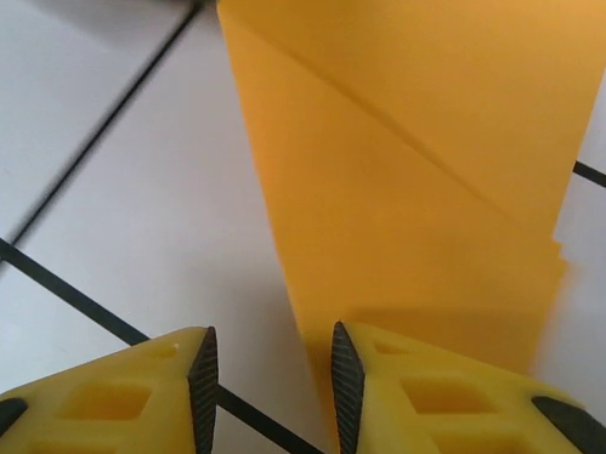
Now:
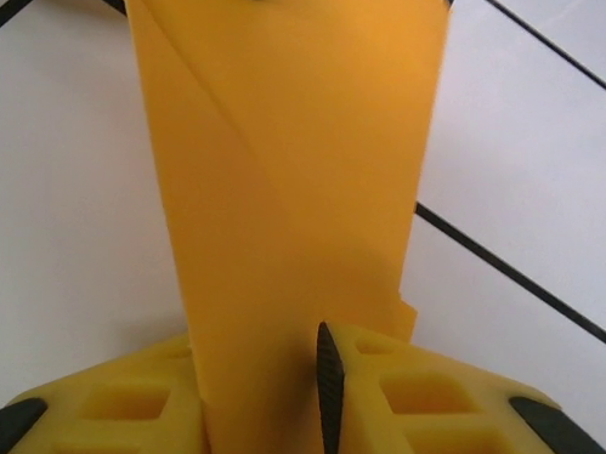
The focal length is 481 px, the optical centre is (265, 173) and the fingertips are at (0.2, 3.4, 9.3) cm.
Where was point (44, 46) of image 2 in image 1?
[207, 55]
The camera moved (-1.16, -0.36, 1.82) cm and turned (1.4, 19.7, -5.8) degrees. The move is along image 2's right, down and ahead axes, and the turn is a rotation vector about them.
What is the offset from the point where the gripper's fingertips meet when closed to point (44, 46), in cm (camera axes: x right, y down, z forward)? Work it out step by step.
In image 1: (207, 55)
Lens distortion: too large to triangulate
Estimated depth ≈ 11.7 cm
Right of the camera = (x − centre x) × depth ÷ focal length = (44 − 265) × 11.7 ÷ 481 = -5.4 cm
Down from the camera = (y − centre y) × depth ÷ focal length = (46 − 173) × 11.7 ÷ 481 = -3.1 cm
From the fingertips = (right, down, depth) − fingertips = (-5.4, -3.1, 11.7) − (0.2, 3.4, 9.3) = (-5.6, -6.5, 2.4) cm
Would closing now pinch that exact spot? no
